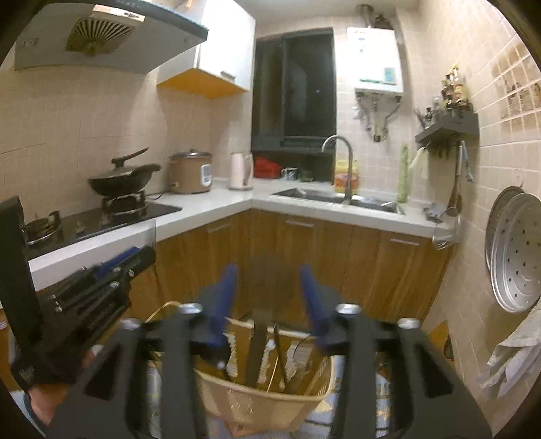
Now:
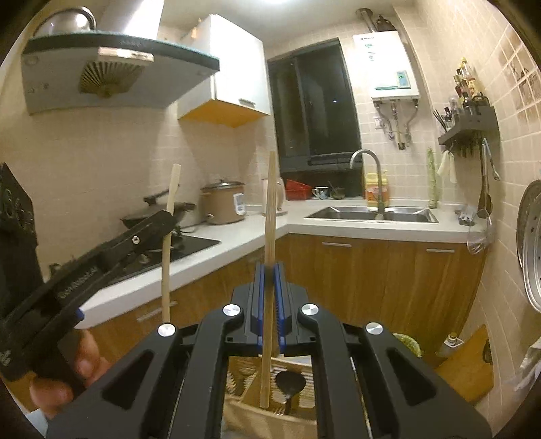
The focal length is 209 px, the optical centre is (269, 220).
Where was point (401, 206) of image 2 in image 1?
[369, 196]
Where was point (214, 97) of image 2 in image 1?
[196, 66]
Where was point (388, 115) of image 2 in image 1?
[368, 108]
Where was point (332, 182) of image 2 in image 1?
[301, 165]
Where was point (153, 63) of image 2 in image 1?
[142, 25]
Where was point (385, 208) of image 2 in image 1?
[353, 196]
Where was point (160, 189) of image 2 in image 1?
[129, 153]
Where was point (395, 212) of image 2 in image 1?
[362, 201]
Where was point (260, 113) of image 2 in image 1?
[239, 89]
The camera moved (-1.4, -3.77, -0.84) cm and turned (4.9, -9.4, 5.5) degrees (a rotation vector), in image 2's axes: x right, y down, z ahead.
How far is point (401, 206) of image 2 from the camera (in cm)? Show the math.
Same point in image 1: (369, 196)
Lens distortion: too large to triangulate
Depth: about 117.0 cm
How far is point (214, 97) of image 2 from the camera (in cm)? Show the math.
Same point in image 1: (196, 66)
Lens distortion: too large to triangulate
Depth: about 92.6 cm
